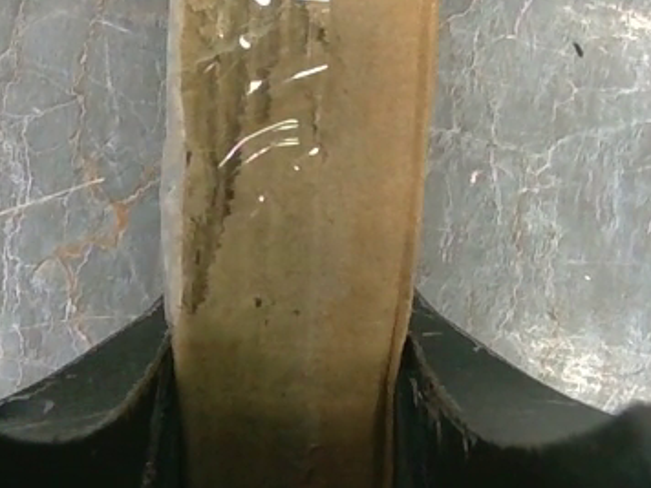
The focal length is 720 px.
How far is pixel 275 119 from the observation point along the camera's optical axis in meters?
0.09

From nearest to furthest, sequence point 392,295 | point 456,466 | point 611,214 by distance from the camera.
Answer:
point 456,466 < point 392,295 < point 611,214

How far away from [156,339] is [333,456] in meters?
0.03

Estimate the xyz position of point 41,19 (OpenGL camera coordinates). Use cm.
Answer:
(-9.2, 7.2, -22.2)

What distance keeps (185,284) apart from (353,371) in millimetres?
25

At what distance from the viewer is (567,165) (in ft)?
0.68

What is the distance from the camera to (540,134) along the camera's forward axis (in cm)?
20.6

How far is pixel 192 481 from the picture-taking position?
0.10 metres

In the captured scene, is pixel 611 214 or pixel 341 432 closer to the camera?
pixel 341 432

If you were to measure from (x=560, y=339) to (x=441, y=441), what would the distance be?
15.3 centimetres

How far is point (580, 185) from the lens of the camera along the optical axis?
208mm

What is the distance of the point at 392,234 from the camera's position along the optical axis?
0.09 metres

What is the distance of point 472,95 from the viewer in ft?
0.68

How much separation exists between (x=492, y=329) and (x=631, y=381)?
0.04 metres

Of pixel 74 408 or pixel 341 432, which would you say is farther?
pixel 341 432

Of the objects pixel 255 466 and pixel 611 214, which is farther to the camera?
pixel 611 214

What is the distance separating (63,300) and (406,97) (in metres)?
0.18

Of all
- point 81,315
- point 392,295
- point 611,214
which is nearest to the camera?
point 392,295

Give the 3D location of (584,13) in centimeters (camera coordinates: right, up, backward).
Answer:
(7.3, 6.5, -19.8)

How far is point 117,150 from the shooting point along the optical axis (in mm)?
227

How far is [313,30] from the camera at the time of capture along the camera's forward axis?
0.08m

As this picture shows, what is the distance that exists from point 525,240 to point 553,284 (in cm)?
1.5

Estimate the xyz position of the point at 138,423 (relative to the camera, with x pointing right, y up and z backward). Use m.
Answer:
(-0.020, -0.019, -0.077)
